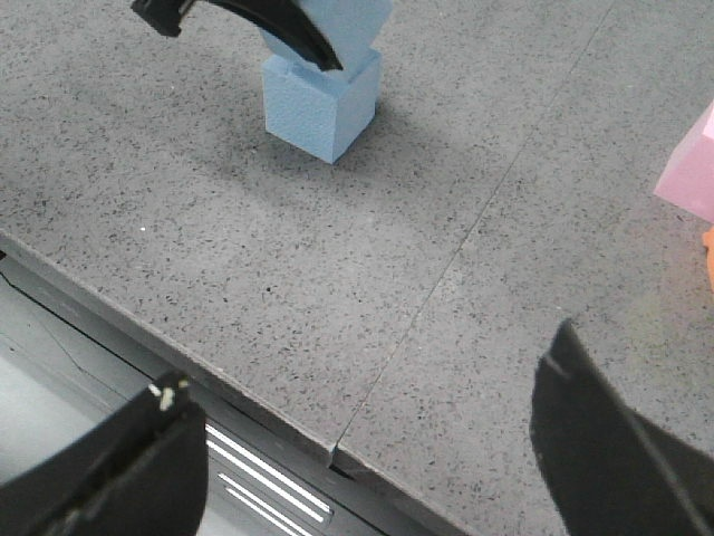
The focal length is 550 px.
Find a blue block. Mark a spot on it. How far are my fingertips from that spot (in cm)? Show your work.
Where the fingertips would meet: at (367, 405), depth ~ 11.7 cm
Blue block: at (318, 112), depth ~ 36.8 cm
Forward = object depth - fingertip depth = 36.8 - 11.7 = 25.1 cm
Right of the fingertips ~ -2.6 cm
Down from the fingertips ~ -12.8 cm
Distance = sqrt(forward**2 + right**2 + down**2) = sqrt(25.1**2 + (-2.6)**2 + (-12.8)**2) = 28.3 cm
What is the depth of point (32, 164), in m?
0.37
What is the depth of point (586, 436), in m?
0.09
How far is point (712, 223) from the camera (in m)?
0.40
